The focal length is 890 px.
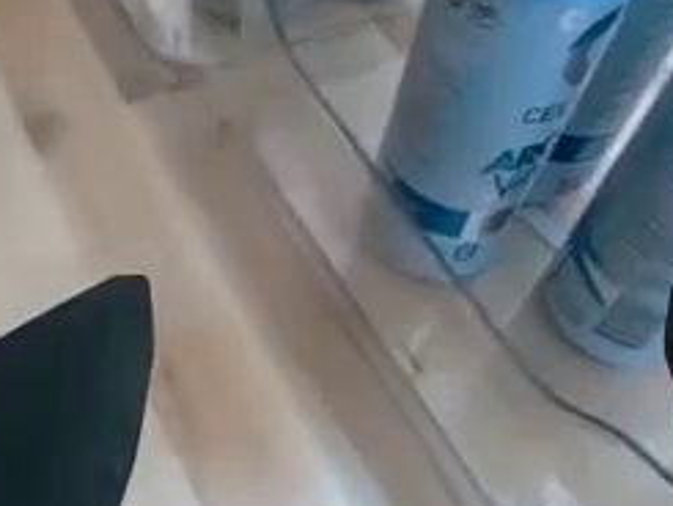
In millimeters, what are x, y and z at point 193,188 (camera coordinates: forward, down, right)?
(363, -27, -58)

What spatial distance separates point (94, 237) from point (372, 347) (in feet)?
0.37

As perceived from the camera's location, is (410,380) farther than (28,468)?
Yes

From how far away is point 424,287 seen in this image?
13.97 inches

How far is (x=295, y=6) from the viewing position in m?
0.41

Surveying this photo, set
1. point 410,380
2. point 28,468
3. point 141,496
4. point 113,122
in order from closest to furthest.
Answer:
1. point 28,468
2. point 141,496
3. point 410,380
4. point 113,122

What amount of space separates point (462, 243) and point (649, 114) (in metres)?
0.08

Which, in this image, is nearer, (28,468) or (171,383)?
(28,468)

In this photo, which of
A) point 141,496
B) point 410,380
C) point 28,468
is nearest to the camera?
point 28,468

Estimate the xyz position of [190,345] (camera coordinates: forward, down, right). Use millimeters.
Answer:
(325, 32, -52)

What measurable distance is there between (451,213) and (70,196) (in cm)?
15.0

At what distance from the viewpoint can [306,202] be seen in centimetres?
36.9

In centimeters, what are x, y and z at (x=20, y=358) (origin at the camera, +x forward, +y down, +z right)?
(8.1, 0.9, -2.9)

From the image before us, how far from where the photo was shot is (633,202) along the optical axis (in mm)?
287

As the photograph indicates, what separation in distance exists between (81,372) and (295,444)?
0.23 metres

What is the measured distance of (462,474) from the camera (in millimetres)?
316

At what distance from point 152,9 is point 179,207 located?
11.6 centimetres

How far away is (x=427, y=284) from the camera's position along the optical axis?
0.36 meters

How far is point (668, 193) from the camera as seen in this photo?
27.2 centimetres

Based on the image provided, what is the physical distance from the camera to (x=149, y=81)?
391 mm

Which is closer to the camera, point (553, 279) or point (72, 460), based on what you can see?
point (72, 460)

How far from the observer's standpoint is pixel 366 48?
0.42m

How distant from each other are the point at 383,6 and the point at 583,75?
0.637 ft
